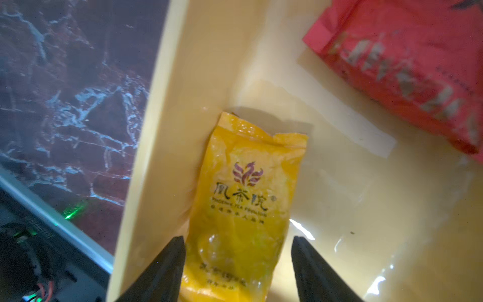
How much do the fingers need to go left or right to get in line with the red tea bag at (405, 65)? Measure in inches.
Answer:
right: 2.7 in
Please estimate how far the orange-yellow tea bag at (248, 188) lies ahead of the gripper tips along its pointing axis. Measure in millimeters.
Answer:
roughly 10 mm
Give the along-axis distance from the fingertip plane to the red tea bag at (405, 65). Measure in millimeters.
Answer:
roughly 13 mm
